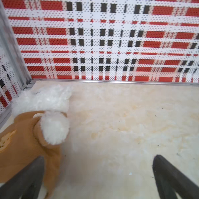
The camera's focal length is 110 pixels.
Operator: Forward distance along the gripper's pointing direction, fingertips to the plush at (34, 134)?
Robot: About 2.5 in.
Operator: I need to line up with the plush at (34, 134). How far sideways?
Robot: Left: 3.7 in.
